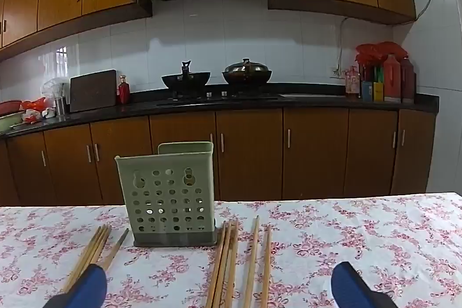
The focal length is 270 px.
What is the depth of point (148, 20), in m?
1.739
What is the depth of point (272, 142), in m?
1.520
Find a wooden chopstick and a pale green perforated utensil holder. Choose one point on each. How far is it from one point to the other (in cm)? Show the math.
Wooden chopstick: pixel (269, 245), depth ~ 38.7 cm
Pale green perforated utensil holder: pixel (168, 187), depth ~ 36.4 cm
Offset across the image ~ 16.4 cm
Depth offset = 38.7 - 36.4 = 2.3 cm
Distance = sqrt(offset across the image**2 + depth offset**2) = sqrt(16.4**2 + 2.3**2) = 16.6 cm
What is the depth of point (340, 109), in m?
1.439
